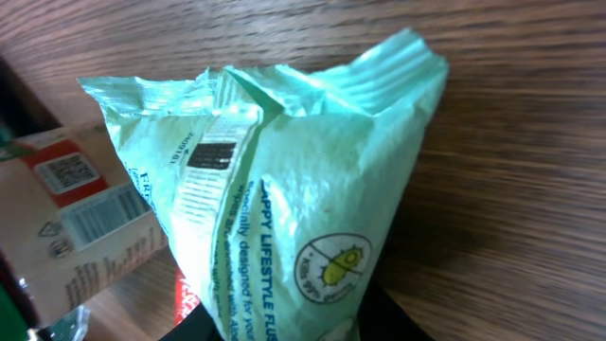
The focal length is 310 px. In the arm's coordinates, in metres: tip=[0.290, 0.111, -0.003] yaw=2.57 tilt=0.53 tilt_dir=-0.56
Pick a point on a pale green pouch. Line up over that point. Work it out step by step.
Pale green pouch: pixel (268, 151)
Where the gripper would land: (317, 259)
Gap right in the picture ≈ 0.001 m
Gap up in the picture ≈ 0.050 m
Picture right, in the arm's axes = (cos(yaw), sin(yaw)) = (cos(2.57), sin(2.57)) = (-0.841, 0.541)
Picture up, in the arm's axes = (-sin(yaw), cos(yaw)) = (-0.541, -0.841)
Move = gap right · picture right + gap up · picture up = 0.001 · (-0.841, 0.541) + 0.050 · (-0.541, -0.841) = (-0.028, -0.042) m
Target = tip + move = (0.290, 0.111) + (-0.028, -0.042) = (0.262, 0.069) m
Length of the move = √((-0.028)² + (-0.042)²) = 0.050 m
Lined up already (within 0.02 m)? 0.050 ≥ 0.02, so no
